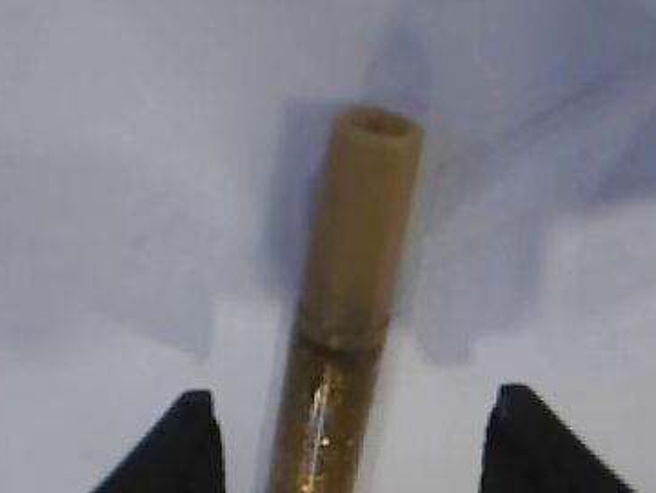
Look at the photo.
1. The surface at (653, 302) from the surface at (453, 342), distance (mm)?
Roughly 31 millimeters.
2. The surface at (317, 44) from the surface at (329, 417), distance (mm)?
Roughly 54 millimeters.
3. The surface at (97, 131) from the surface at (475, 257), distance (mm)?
Roughly 59 millimeters.
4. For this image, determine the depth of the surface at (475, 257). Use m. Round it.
Roughly 0.13 meters.
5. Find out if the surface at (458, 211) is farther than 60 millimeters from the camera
Yes.
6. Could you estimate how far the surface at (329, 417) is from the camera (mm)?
Roughly 133 millimeters.
